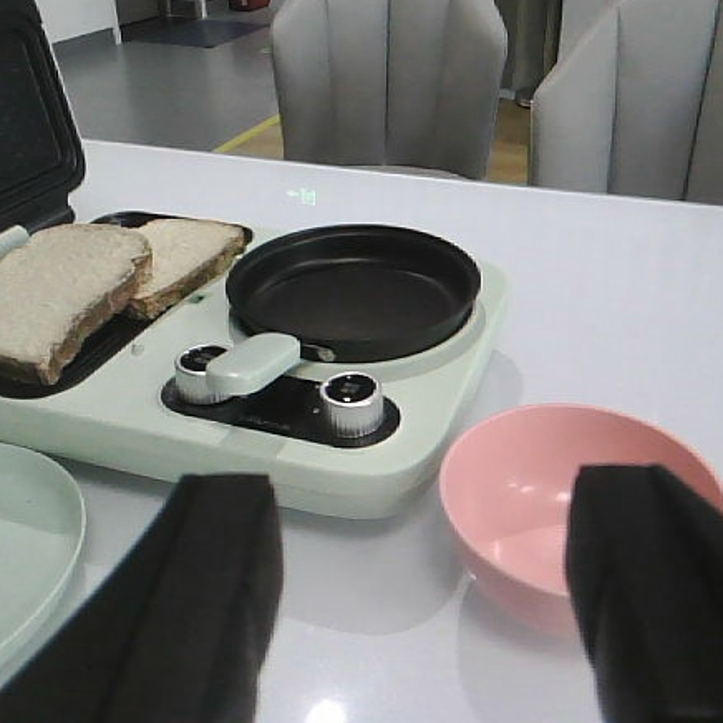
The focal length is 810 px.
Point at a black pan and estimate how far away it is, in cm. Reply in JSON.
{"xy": [363, 292], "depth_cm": 55.8}
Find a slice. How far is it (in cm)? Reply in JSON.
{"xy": [20, 320], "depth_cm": 47.4}
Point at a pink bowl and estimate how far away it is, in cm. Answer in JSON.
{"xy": [506, 475], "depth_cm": 42.8}
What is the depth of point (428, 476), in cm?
41.2
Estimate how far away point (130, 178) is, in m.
0.920
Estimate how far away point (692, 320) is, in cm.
64.2
